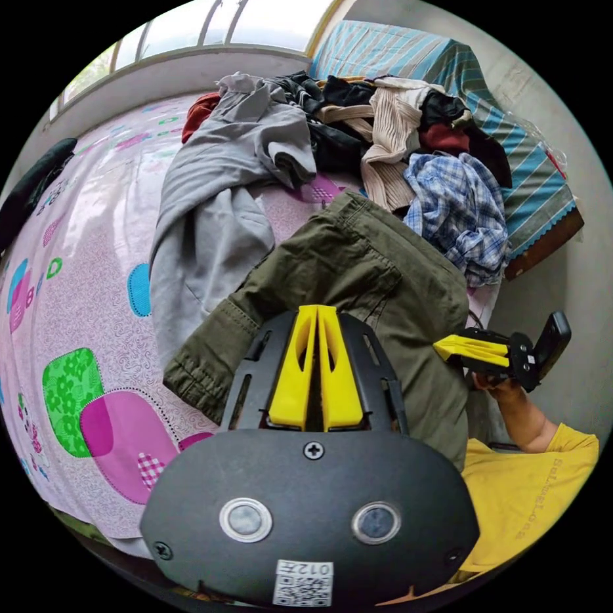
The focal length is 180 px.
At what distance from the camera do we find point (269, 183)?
30.1cm

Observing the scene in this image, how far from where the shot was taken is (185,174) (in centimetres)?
20.2

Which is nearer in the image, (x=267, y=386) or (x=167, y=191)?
(x=267, y=386)

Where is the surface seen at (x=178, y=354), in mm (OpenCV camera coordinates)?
(-100, 37, 121)

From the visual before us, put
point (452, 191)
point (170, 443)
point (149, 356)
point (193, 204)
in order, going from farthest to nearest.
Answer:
point (452, 191)
point (193, 204)
point (149, 356)
point (170, 443)

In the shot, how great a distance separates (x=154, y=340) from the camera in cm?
15.3

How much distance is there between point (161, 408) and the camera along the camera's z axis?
12.9 centimetres

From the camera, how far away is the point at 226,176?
22.0cm

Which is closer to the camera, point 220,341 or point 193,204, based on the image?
point 220,341

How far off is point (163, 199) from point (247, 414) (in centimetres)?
30.3

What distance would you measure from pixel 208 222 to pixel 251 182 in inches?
6.08

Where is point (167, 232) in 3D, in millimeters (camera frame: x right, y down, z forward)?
(-151, -82, 160)

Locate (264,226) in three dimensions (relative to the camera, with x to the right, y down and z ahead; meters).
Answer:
(-0.055, -0.103, 0.224)

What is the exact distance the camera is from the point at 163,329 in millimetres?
137

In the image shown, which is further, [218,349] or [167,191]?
[167,191]

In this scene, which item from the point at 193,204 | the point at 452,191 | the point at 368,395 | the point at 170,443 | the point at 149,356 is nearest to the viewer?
the point at 368,395

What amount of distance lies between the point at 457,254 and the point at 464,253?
22mm

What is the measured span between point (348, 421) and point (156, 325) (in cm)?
17.3

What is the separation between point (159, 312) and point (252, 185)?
0.265m

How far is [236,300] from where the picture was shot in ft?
0.477

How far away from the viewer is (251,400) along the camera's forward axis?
0.215ft

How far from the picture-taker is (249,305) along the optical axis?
0.148 m

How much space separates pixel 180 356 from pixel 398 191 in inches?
20.29
